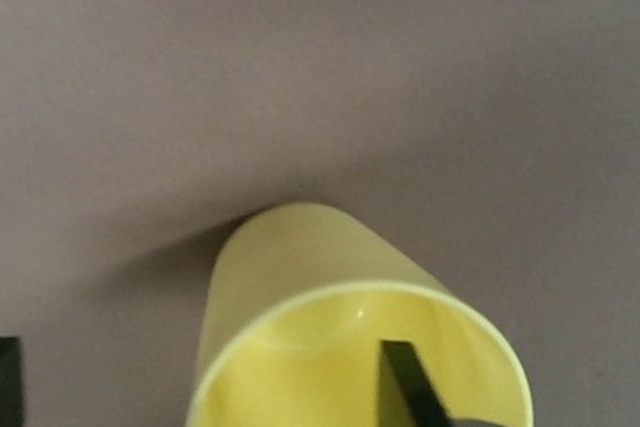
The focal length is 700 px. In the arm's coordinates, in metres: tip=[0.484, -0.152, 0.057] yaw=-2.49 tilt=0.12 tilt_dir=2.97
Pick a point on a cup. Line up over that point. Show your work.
Cup: pixel (289, 408)
Spot straight below the gripper: (198, 388)
Gap right in the image ≈ 0.028 m
Gap up in the image ≈ -0.033 m
Image right, in the arm's axes = (cos(yaw), sin(yaw)) = (cos(-2.49), sin(-2.49)) = (-0.795, -0.606)
Image up, in the arm's axes = (-sin(yaw), cos(yaw)) = (0.606, -0.795)
Move = gap right × image right + gap up × image up = 0.028 × (-0.795, -0.606) + (-0.033) × (0.606, -0.795) = (-0.042, 0.009) m
Target = tip + move = (0.484, -0.152) + (-0.042, 0.009) = (0.442, -0.143) m
Length of the move = √((-0.042)² + 0.009²) = 0.043 m
Lined up already (within 0.02 m)? 0.043 ≥ 0.02, so no
